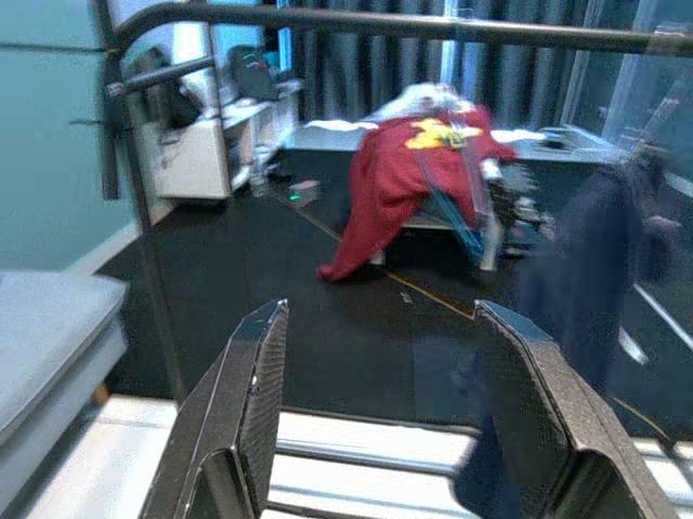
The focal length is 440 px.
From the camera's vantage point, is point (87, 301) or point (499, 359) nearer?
point (499, 359)

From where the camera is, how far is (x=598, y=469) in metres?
0.068

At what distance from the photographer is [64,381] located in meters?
0.855

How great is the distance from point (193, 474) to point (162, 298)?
1.680 feet

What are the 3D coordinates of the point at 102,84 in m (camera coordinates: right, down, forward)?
(-0.210, -0.146, 0.378)

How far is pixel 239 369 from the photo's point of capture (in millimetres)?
83

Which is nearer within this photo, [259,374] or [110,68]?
[259,374]

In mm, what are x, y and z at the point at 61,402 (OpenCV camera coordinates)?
(-550, 287, 848)

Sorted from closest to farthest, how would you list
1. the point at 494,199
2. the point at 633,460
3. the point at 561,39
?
the point at 633,460 < the point at 561,39 < the point at 494,199

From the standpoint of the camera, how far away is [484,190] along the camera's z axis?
1420 mm

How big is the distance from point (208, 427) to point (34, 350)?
910mm

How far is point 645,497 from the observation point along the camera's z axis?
6.5cm

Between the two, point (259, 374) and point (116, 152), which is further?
point (116, 152)

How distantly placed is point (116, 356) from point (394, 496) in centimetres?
71.7

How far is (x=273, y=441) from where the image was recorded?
0.288 feet

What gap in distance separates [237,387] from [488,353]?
0.189ft

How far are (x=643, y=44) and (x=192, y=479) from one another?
1.492ft

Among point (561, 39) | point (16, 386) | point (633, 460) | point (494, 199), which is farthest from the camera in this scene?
point (494, 199)

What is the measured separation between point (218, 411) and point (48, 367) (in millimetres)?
897

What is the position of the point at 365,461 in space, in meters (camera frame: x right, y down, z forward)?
(0.043, 0.467, 0.990)

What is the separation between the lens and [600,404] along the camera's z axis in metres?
0.077

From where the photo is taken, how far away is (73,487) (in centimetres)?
91.2

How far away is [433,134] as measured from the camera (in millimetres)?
1650
